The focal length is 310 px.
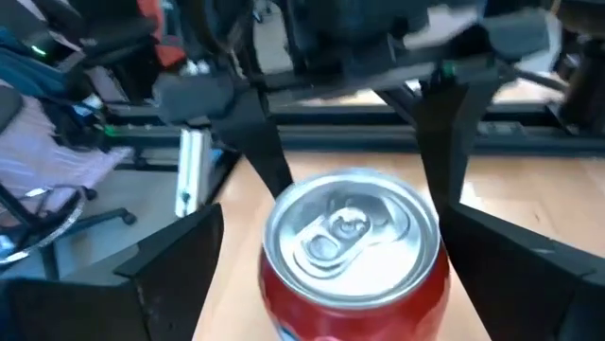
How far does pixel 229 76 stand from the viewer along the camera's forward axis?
0.126 metres

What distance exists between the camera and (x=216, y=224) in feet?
0.325

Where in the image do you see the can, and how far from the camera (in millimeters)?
(352,256), 99 millimeters

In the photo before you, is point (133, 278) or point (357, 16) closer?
point (133, 278)

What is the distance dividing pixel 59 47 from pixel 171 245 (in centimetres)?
42.4

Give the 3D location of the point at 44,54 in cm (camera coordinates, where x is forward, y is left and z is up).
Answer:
(34.4, 29.1, 13.0)

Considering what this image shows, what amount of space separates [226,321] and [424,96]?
18.7 cm

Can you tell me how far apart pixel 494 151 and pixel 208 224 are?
29.9cm

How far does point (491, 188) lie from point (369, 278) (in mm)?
224

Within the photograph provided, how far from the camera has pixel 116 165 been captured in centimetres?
190.6

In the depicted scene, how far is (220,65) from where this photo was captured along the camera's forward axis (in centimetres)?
12.5

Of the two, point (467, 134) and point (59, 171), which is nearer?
point (467, 134)

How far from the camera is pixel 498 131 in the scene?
0.297 metres

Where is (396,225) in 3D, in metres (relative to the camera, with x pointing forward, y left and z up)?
(0.104, -0.032, -0.019)

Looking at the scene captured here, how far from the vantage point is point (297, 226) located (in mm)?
110

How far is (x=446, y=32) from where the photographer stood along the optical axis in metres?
0.150

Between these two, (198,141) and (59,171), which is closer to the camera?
(198,141)

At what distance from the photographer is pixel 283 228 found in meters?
0.109
